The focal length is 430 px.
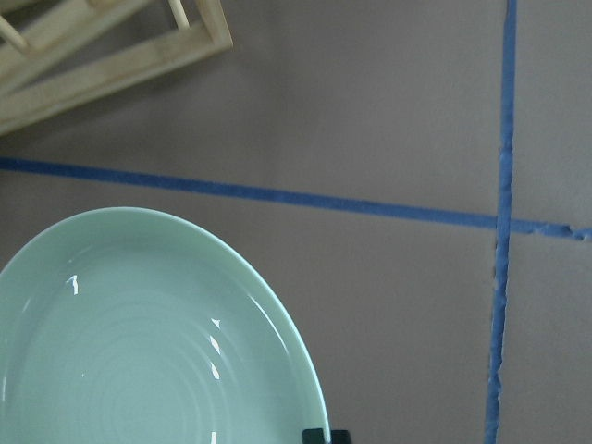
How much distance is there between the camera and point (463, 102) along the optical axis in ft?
1.103

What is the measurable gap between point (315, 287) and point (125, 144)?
0.616ft

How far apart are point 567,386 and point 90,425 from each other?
30.4 centimetres

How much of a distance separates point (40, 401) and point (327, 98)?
0.895ft

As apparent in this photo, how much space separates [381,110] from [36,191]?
11.02 inches

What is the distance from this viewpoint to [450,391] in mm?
304

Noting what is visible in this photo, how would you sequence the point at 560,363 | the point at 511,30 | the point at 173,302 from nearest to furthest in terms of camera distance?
the point at 173,302
the point at 560,363
the point at 511,30

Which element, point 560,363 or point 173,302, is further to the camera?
point 560,363

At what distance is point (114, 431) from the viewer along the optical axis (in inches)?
7.50

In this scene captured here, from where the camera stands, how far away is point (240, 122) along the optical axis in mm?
341

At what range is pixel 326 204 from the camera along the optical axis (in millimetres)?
328

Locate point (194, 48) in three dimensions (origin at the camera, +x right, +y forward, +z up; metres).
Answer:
(-0.080, 0.341, 0.139)

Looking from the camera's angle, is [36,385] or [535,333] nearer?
[36,385]

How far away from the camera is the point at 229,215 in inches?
13.02

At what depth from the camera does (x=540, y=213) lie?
12.62 inches

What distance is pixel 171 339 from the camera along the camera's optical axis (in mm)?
186

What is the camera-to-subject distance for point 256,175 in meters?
0.334

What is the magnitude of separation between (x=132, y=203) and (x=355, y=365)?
0.209 m

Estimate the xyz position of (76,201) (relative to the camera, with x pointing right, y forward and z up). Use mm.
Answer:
(-172, 337, 18)

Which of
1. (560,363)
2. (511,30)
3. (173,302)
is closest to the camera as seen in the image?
(173,302)

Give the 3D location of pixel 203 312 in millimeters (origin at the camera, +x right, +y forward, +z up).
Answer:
(-40, 184, -38)

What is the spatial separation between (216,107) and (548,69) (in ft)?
0.867

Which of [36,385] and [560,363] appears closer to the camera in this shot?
[36,385]
